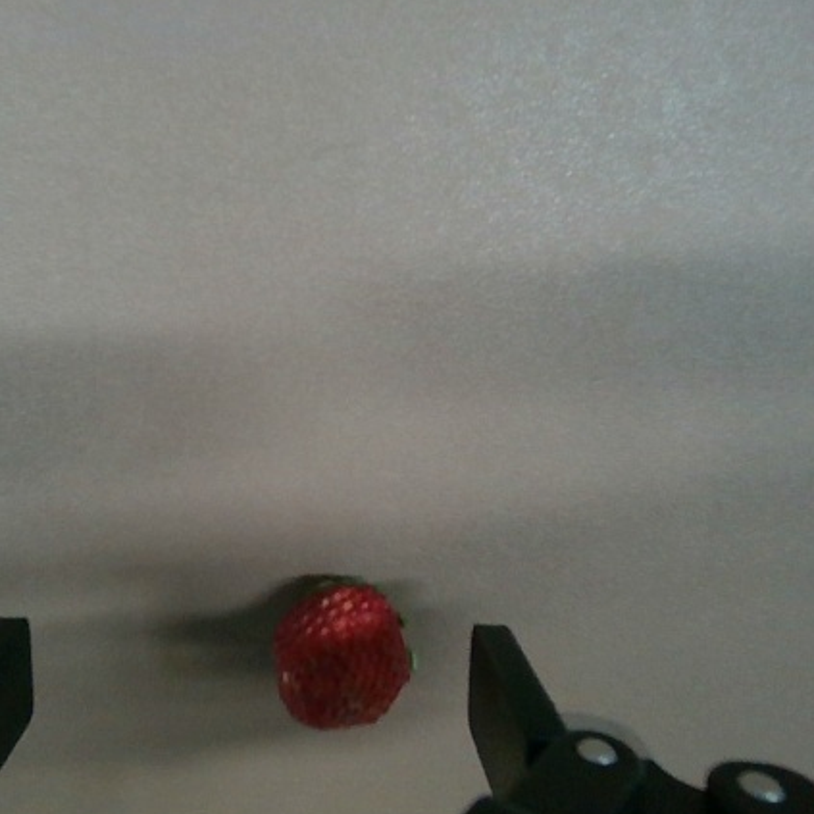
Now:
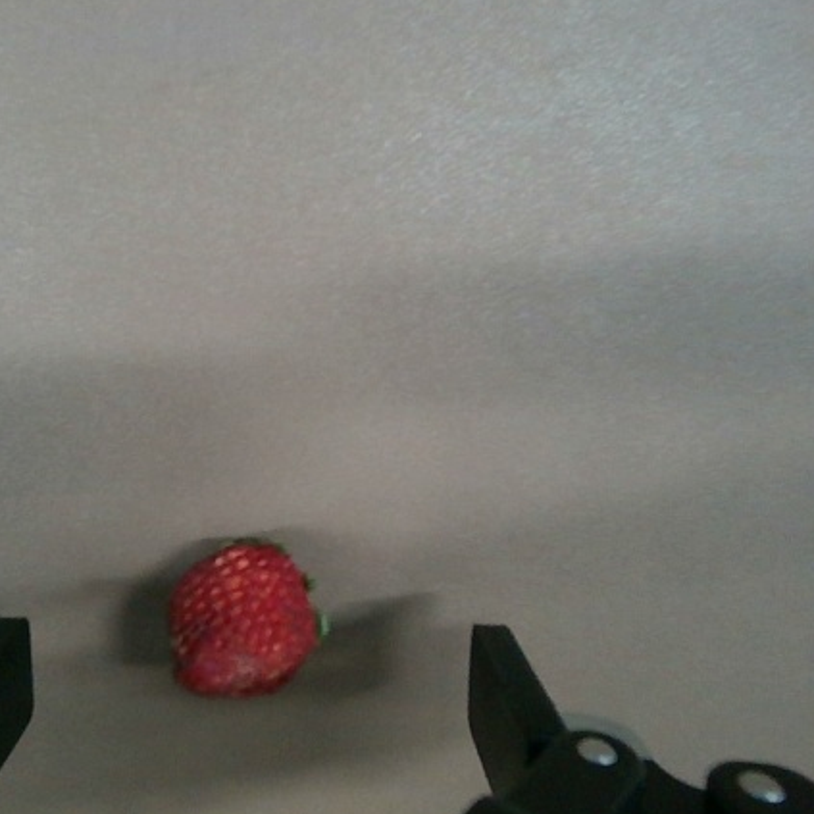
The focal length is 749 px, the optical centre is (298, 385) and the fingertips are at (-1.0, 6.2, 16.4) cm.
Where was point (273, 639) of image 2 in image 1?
[376, 676]
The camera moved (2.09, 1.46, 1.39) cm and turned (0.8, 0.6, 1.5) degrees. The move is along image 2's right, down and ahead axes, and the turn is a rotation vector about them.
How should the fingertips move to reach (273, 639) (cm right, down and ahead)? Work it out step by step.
Match in image 1: (376, 676)
Lens distortion: small
Without the rotation = (376, 676) rotated by (-0.8, -0.6, -1.5) degrees = (376, 686)
Parallax in x = 376 - 273 = 103 px
Pixels from centre = 376 - 298 = 78 px
Depth = (focal length · move right - pixels from centre · move ahead) / parallax = (749 · 2.09 - 78 · 1.39) / 103 = (1565.41 - 108.42) / 103 = 1456.99 / 103 = 14.1 cm
Right of the camera = (x - centre x) · depth / focal length = (273 - 298) · 14.1 / 749 = -0.5 cm
Down from the camera = (y - centre y) · depth / focal length = (639 - 385) · 14.1 / 749 = 4.8 cm
From the fingertips = (right, down, depth) - fingertips = (-0.5, 4.8, 14.1) - (-1.0, 6.2, 16.4) = (0.5, -1.4, -2.3) cm
Between the fingers? maybe
